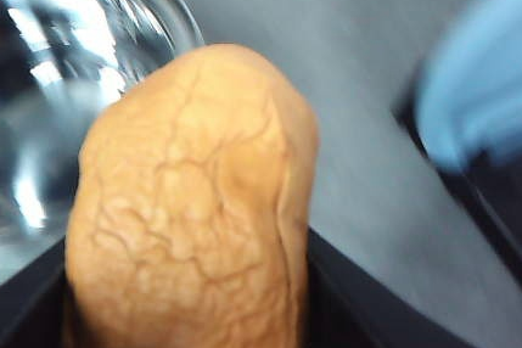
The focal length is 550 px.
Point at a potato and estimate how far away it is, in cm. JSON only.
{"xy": [184, 307], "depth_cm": 9.1}
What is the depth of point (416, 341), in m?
0.079
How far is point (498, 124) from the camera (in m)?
0.435
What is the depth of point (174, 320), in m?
0.091
